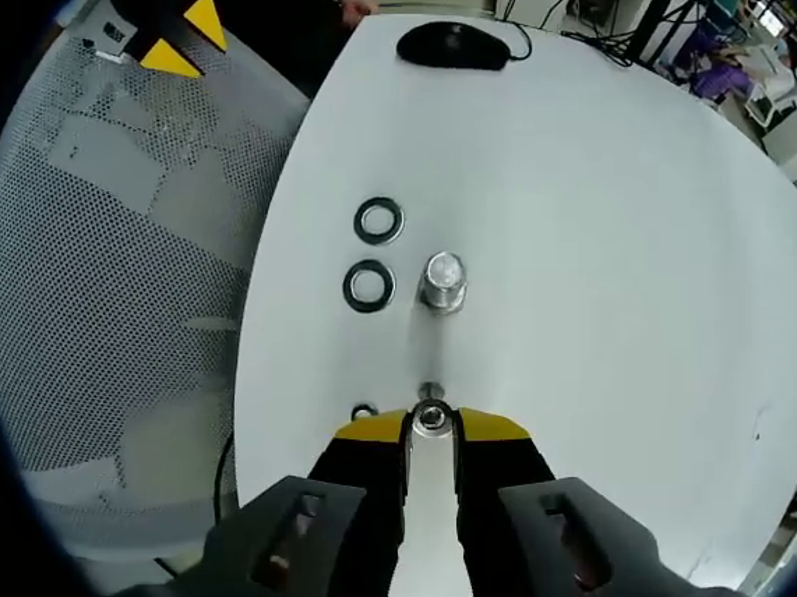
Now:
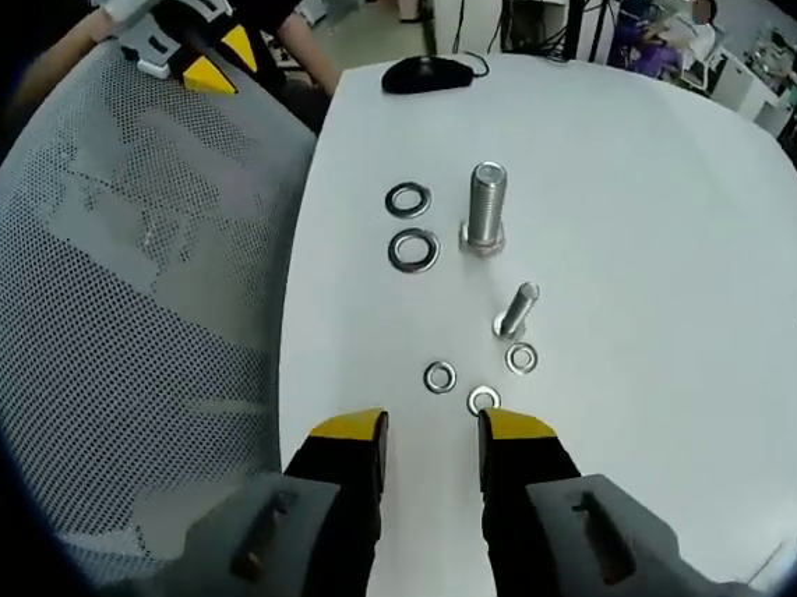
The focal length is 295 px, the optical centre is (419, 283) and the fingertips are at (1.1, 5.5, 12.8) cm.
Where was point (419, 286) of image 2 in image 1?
[366, 331]
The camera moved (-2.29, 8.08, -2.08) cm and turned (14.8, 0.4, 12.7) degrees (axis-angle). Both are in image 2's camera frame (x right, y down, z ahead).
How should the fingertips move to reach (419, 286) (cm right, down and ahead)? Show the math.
Match in image 1: (366, 331)
Lens distortion: small
Without the rotation = (366, 331) rotated by (-14.8, -0.4, -12.7) degrees = (381, 426)
Parallax in y = 426 - 286 = 140 px
Pixels from centre = 426 - 283 = 143 px
Depth = (focal length * move down - pixels from centre * move ahead) / parallax = (295 * 8.08 - 143 * (-2.08)) / 140 = (2383.6 - (-297.44)) / 140 = 2681.04 / 140 = 19.2 cm
Right of the camera = (x - centre x) * depth / focal length = (419 - 419) * 19.2 / 295 = 0.0 cm
Down from the camera = (y - centre y) * depth / focal length = (286 - 283) * 19.2 / 295 = 0.2 cm
From the fingertips = (right, down, depth) - fingertips = (0.0, 0.2, 19.2) - (1.1, 5.5, 12.8) = (-1.1, -5.3, 6.4) cm
Between the fingers? no
